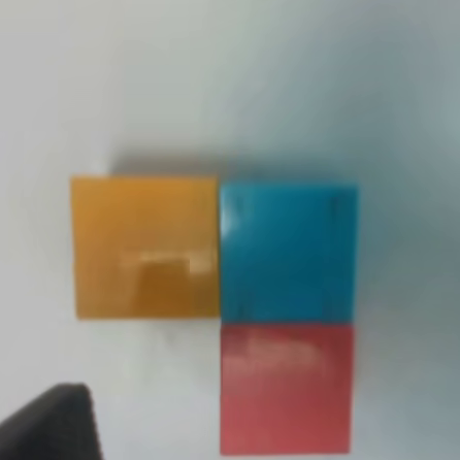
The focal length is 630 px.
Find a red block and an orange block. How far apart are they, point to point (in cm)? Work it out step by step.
Red block: pixel (286, 372), depth ~ 19.1 cm
Orange block: pixel (146, 231), depth ~ 18.6 cm
Gap across the image ~ 5.9 cm
Depth gap = 19.1 - 18.6 = 0.5 cm
Straight-line distance = sqrt(gap across the image**2 + depth gap**2) = sqrt(5.9**2 + 0.5**2) = 5.9 cm
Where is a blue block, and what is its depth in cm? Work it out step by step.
Position in the image: (288, 233)
Edges: (287, 320), (289, 182)
Span in pixels = sqrt((289 - 287)**2 + (320 - 182)**2) = 138 px
Real span ~ 4.1 cm
Depth = focal length * real span / span in pixels = 630 * 4.1 / 138 = 18.7 cm
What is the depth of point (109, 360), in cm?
22.3
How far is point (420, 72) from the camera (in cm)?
21.5
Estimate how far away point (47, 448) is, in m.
0.10
